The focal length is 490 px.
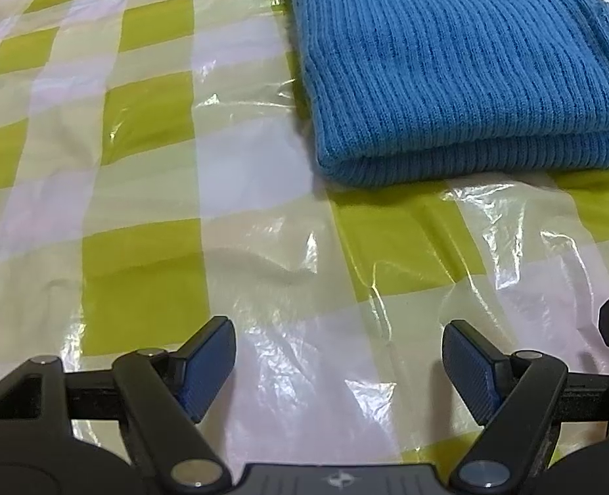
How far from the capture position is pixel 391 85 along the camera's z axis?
0.634 ft

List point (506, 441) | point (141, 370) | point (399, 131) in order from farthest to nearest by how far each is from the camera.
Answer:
1. point (399, 131)
2. point (141, 370)
3. point (506, 441)

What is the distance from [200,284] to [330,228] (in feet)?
0.186

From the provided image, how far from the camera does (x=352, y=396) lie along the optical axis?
0.520 ft

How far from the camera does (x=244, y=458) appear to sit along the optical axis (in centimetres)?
14.8

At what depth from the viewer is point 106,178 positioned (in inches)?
8.94

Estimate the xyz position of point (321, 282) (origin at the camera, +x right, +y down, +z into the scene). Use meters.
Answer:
(0.006, 0.013, 0.184)

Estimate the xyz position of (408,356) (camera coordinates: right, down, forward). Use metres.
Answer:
(0.036, 0.038, 0.165)

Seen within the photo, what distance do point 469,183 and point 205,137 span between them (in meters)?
0.129

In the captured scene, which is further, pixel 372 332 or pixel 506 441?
pixel 372 332

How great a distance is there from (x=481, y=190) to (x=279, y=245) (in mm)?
90

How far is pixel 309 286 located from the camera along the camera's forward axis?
0.184 m

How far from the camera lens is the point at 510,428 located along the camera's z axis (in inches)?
2.69

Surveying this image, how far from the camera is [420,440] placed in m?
0.148

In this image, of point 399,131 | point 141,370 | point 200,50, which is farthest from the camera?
point 200,50

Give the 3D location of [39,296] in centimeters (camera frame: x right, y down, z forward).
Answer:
(-11.5, 2.2, 18.8)

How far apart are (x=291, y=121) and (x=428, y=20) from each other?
0.275 ft

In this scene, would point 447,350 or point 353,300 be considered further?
point 353,300

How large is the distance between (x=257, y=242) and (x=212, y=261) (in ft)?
0.065

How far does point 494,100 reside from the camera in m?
0.184

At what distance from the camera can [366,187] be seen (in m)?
0.209

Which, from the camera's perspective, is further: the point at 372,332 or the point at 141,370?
the point at 372,332

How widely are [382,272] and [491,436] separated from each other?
11.8 cm
